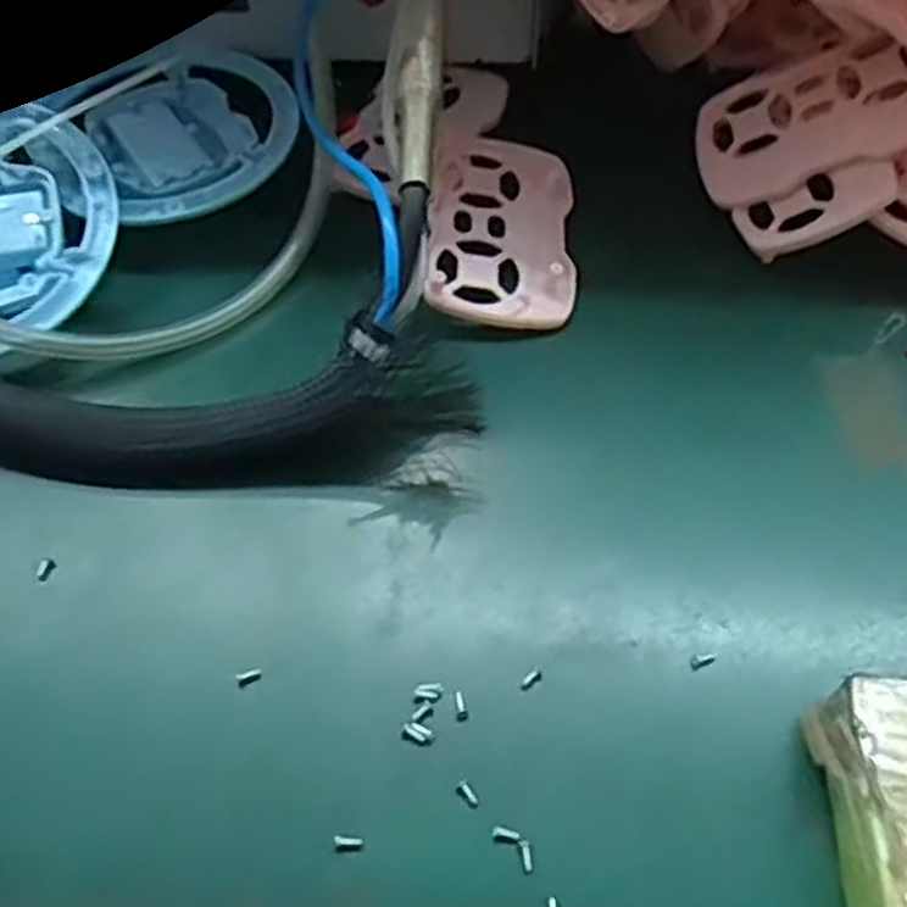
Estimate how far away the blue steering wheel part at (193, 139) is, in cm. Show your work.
Opposite edges: (109, 167), (295, 98)
True span ≈ 7.9 cm
Apparent span = √((295 − 109)² + (167 − 98)²) = 198 px
Focal length ≈ 920 px
Depth = focal length × true span ÷ apparent span = 920 × 7.9 ÷ 198 = 36.7 cm
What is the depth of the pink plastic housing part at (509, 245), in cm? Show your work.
Opposite edges: (498, 138), (498, 328)
True span ≈ 7.0 cm
Apparent span = 328 − 138 = 190 px
Depth = focal length × true span ÷ apparent span = 920 × 7.0 ÷ 190 = 33.9 cm
